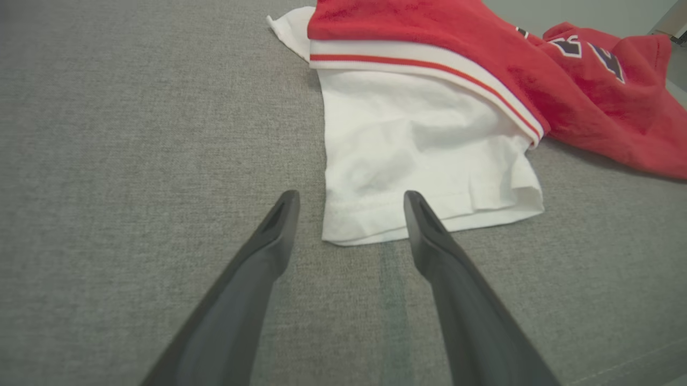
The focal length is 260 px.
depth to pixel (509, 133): 0.157 meters
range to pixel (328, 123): 0.153 meters
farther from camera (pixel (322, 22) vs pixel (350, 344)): Pixel (322, 22)
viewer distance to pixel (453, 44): 0.148 meters
